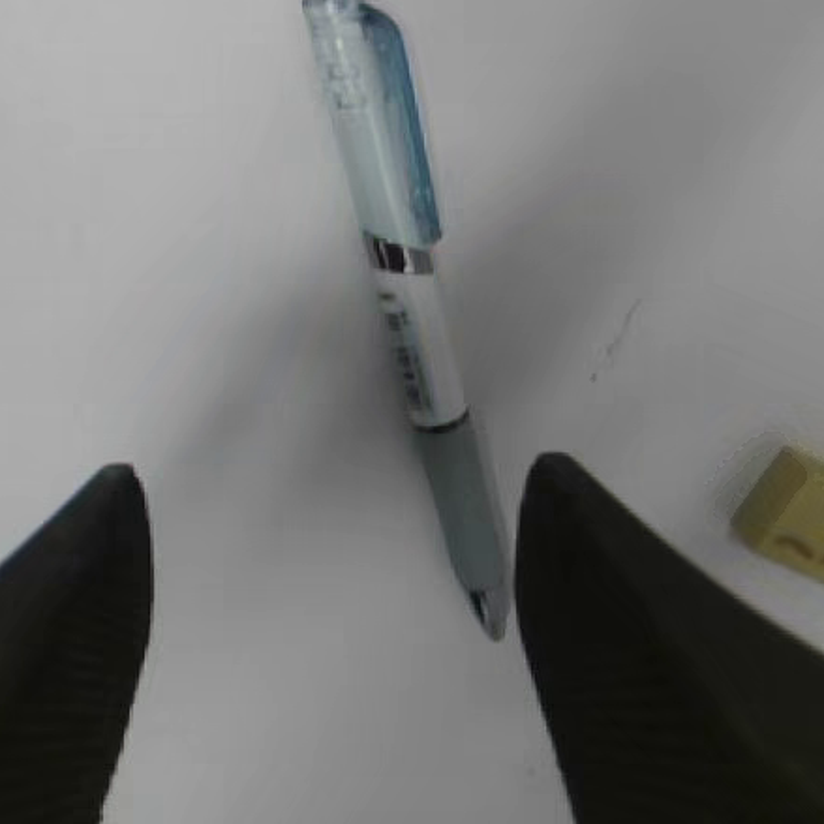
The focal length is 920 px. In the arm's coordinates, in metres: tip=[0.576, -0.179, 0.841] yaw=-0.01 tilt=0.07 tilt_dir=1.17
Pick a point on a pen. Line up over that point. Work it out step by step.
Pen: pixel (363, 59)
Where the gripper would land: (322, 348)
Error right in the picture ≈ 0.006 m
Error up in the picture ≈ 0.056 m
Picture right, in the arm's axes = (cos(yaw), sin(yaw)) = (cos(-0.01), sin(-0.01)) = (1.000, -0.010)
Picture up, in the arm's axes = (-sin(yaw), cos(yaw)) = (0.010, 1.000)
Move = error right * picture right + error up * picture up = 0.006 * (1.000, -0.010) + 0.056 * (0.010, 1.000) = (0.007, 0.056) m
New position = tip + move = (0.576, -0.179) + (0.007, 0.056) = (0.583, -0.123) m
Length of the move = sqrt(0.007^2 + 0.056^2) = 0.056 m
Lined up to begin with (within 0.02 m)? 0.056 >= 0.02, so no
